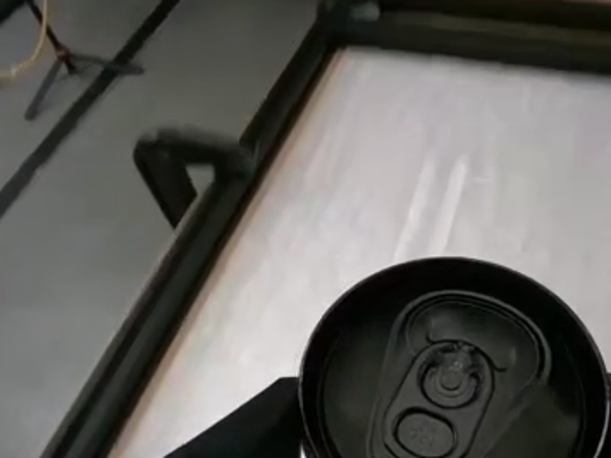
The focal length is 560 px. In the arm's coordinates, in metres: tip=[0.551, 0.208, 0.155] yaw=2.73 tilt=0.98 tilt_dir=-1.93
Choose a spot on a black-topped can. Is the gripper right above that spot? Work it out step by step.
Black-topped can: pixel (448, 393)
Where the gripper would land: (433, 399)
Error right in the picture ≈ 0.003 m
Error up in the picture ≈ -0.003 m
Picture right, in the arm's axes = (cos(yaw), sin(yaw)) = (cos(2.73), sin(2.73)) = (-0.916, 0.400)
Picture up, in the arm's axes = (-sin(yaw), cos(yaw)) = (-0.400, -0.916)
Move = error right * picture right + error up * picture up = 0.003 * (-0.916, 0.400) + (-0.003) * (-0.400, -0.916) = (-0.002, 0.004) m
New position = tip + move = (0.551, 0.208) + (-0.002, 0.004) = (0.549, 0.212) m
Distance to move = sqrt((-0.002)^2 + 0.004^2) = 0.004 m
Lined up (within 0.02 m)? 0.004 < 0.02, so yes
